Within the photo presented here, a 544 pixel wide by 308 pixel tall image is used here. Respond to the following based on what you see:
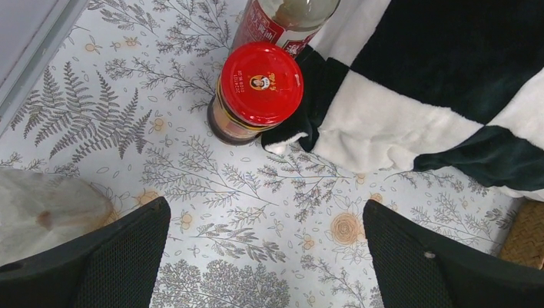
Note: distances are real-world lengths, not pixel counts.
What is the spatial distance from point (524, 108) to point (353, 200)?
7.83 inches

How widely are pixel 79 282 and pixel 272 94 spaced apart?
7.88 inches

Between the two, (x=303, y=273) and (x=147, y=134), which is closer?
(x=147, y=134)

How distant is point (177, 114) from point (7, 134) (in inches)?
6.41

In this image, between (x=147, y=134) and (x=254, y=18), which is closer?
(x=254, y=18)

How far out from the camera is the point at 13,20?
0.33 meters

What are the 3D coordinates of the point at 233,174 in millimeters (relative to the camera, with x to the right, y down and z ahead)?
(-44, 24, 376)

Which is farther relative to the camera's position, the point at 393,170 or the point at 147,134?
the point at 393,170

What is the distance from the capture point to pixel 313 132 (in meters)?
0.38

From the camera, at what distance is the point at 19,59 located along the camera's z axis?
33.9 centimetres

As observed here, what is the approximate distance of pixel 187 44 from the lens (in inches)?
14.92

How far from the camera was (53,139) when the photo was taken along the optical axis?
1.085 feet

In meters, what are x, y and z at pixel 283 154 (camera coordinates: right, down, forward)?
(0.014, 0.001, 0.395)

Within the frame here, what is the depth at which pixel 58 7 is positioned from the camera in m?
0.35

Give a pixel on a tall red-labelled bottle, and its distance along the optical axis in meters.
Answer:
(286,5), 0.234 meters

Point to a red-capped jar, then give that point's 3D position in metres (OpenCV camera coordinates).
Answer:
(260, 84), at (-0.009, -0.053, 0.254)

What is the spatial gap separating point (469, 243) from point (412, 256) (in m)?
0.44

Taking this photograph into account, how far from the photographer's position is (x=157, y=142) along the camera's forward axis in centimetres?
35.8

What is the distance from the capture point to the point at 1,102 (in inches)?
12.89
